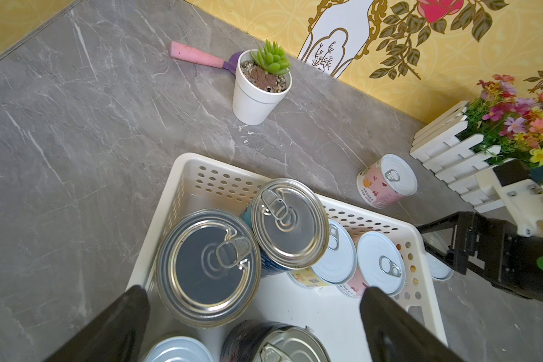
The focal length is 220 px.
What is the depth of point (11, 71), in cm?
31.5
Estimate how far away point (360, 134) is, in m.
0.51
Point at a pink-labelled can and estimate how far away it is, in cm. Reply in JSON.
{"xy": [386, 182], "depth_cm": 37.4}
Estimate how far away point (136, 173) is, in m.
0.31
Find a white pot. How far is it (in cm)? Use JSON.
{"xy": [254, 103], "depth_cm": 35.5}
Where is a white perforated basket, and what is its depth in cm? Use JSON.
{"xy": [205, 183], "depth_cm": 28.3}
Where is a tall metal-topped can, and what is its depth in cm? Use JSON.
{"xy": [286, 217], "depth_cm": 22.3}
